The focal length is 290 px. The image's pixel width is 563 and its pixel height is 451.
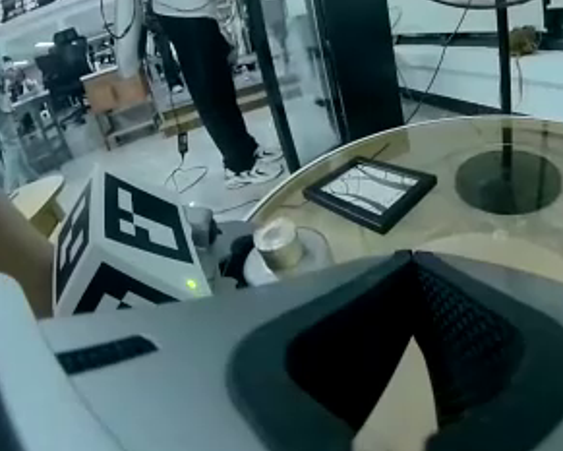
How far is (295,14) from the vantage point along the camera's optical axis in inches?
45.83

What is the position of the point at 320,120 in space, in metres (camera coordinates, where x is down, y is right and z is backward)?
(-0.547, 0.184, -1.524)

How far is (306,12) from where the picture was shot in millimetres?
1190

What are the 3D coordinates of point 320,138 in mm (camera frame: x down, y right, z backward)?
(-461, 192, -1569)

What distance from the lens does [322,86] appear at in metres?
1.44

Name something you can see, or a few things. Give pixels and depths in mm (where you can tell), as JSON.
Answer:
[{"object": "container", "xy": [271, 240], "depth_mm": 236}, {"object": "person", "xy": [209, 14]}]

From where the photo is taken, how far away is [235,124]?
1647mm

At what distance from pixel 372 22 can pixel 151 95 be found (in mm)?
3097

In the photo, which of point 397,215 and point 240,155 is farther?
point 240,155

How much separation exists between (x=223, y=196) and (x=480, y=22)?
6.183 ft

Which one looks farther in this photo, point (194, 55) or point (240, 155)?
point (240, 155)

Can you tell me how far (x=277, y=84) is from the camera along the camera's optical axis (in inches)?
50.17

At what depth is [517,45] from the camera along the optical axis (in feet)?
2.99

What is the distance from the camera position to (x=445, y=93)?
1574mm

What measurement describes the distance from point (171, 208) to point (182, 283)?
55 mm

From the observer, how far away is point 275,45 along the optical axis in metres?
1.19

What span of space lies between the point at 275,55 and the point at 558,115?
1377mm

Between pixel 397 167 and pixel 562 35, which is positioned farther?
pixel 562 35
